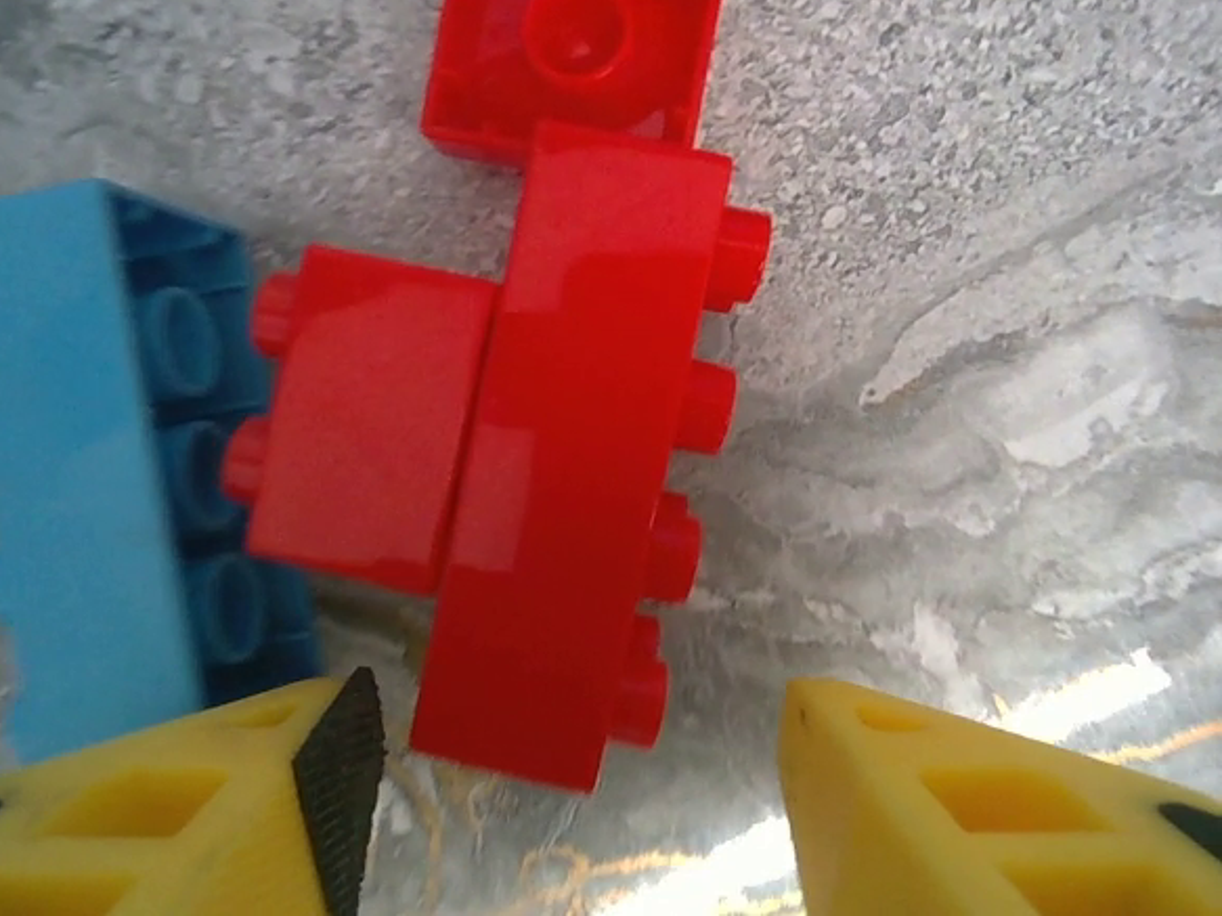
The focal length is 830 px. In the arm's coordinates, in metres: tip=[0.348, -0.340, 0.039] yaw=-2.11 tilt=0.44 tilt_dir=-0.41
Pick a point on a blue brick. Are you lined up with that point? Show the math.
Blue brick: pixel (93, 302)
Spot straight below the gripper: (573, 723)
Error right in the image ~ -0.046 m
Error up in the image ~ 0.046 m
Image right, in the arm's axes = (cos(yaw), sin(yaw)) = (cos(-2.11), sin(-2.11)) = (-0.513, -0.858)
Image up, in the arm's axes = (-sin(yaw), cos(yaw)) = (0.858, -0.513)
Move = error right * image right + error up * image up = -0.046 * (-0.513, -0.858) + 0.046 * (0.858, -0.513) = (0.063, 0.016) m
Goal = tip + move = (0.348, -0.340) + (0.063, 0.016) = (0.411, -0.324) m
Length of the move = sqrt(0.063**2 + 0.016**2) = 0.065 m
Lined up (within 0.02 m)? 0.065 >= 0.02, so no
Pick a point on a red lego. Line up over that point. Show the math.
Red lego: pixel (581, 13)
Spot straight below the gripper: (573, 723)
Error right in the image ~ 0.001 m
Error up in the image ~ 0.080 m
Image right, in the arm's axes = (cos(yaw), sin(yaw)) = (cos(-2.11), sin(-2.11)) = (-0.513, -0.858)
Image up, in the arm's axes = (-sin(yaw), cos(yaw)) = (0.858, -0.513)
Move = error right * image right + error up * image up = 0.001 * (-0.513, -0.858) + 0.080 * (0.858, -0.513) = (0.068, -0.042) m
Goal = tip + move = (0.348, -0.340) + (0.068, -0.042) = (0.416, -0.382) m
Length of the move = sqrt(0.068**2 + (-0.042)**2) = 0.080 m
Lined up to begin with (within 0.02 m)? 0.080 >= 0.02, so no
